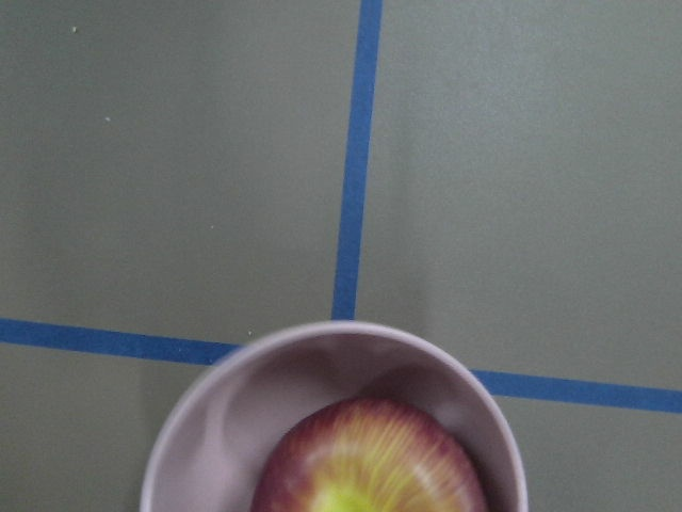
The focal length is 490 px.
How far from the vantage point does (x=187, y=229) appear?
216mm

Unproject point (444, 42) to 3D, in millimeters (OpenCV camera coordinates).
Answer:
(49, -102, 232)

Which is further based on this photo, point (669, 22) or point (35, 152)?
point (669, 22)

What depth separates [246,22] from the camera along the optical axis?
0.23 meters

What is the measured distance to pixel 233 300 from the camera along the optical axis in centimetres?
21.5

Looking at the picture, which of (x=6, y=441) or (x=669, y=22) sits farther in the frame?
(x=669, y=22)

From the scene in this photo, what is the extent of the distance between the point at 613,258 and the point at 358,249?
0.12 metres

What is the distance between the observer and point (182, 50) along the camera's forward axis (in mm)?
225

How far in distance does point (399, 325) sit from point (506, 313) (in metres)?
0.05

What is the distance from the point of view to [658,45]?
0.774ft

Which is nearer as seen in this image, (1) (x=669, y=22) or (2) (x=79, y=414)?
(2) (x=79, y=414)

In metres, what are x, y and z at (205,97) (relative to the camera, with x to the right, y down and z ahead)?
(-0.061, -0.072, 0.222)

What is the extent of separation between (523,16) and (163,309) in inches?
8.43

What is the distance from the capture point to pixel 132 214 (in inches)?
8.49

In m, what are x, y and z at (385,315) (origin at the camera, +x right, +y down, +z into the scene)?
(0.020, 0.025, 0.220)

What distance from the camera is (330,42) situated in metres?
0.23

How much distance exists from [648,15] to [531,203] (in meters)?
0.11

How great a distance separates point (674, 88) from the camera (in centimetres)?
23.5

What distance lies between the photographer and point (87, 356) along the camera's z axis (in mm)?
209

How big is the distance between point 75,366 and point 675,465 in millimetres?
267

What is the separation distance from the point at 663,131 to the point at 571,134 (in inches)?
1.78
